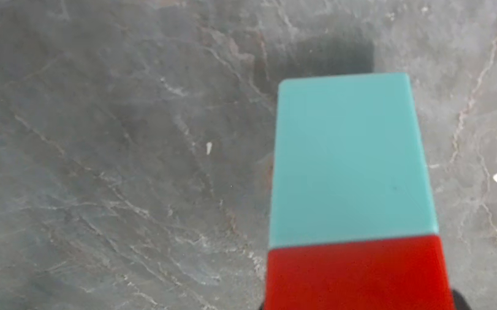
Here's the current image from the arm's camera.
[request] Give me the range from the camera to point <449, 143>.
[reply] 127 mm or so.
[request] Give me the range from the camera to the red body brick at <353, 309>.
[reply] 70 mm or so.
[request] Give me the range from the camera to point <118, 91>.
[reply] 133 mm or so.
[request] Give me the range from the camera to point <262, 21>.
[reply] 106 mm or so.
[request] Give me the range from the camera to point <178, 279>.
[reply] 215 mm or so.
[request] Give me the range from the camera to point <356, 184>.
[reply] 81 mm or so.
